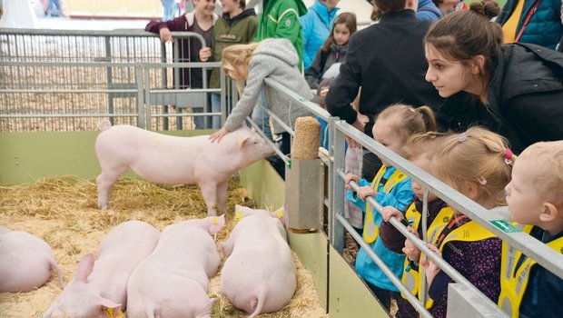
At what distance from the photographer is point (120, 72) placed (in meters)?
6.98

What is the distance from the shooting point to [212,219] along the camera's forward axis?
432 cm

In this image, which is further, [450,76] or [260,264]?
[260,264]

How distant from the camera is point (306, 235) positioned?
3869mm

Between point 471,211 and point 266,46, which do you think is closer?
point 471,211

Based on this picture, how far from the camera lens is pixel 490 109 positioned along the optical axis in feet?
7.72

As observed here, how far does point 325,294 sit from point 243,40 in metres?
3.08

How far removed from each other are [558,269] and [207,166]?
3733 millimetres

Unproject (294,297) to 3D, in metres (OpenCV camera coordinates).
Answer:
(0.06, 0.67, 3.66)

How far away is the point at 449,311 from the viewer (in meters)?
1.86

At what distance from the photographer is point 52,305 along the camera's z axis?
3256 mm

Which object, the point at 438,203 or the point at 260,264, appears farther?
the point at 260,264

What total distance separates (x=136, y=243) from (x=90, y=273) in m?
0.49

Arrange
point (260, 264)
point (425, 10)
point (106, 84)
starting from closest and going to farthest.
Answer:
point (260, 264), point (425, 10), point (106, 84)

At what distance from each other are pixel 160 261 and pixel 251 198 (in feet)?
6.56

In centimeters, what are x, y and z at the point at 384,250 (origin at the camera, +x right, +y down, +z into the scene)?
(39, 34, 282)

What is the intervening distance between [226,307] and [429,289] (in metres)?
1.61

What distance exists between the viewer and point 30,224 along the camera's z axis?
5008 mm

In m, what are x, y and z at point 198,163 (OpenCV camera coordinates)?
(-0.55, 0.03, 5.02)

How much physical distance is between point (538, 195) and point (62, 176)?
478 cm

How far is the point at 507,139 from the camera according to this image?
2.39 m

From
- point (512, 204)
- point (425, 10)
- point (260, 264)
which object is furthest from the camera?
point (425, 10)

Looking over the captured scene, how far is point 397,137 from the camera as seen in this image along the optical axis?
9.60 feet
